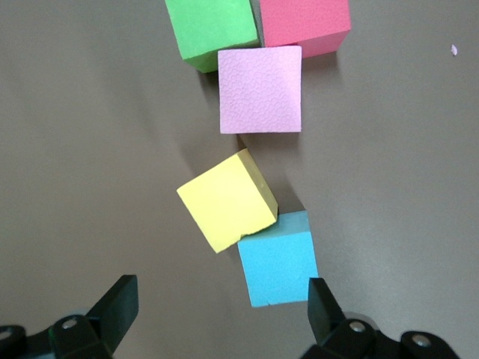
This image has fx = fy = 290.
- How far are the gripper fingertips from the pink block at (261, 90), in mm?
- 139 mm
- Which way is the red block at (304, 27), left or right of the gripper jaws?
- right
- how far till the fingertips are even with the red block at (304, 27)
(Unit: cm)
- 5.2 cm
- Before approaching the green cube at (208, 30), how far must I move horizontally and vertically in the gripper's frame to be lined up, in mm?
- left: 14 mm, then up: 169 mm
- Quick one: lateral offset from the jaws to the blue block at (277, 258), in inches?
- right: 1.5 in
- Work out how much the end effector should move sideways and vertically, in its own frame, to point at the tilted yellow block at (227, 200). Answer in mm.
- left: 1 mm, then up: 42 mm
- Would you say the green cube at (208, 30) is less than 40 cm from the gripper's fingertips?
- yes
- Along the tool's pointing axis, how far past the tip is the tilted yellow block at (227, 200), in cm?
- 7.0 cm
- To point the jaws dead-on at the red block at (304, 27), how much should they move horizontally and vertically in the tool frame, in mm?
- right: 54 mm, then up: 167 mm
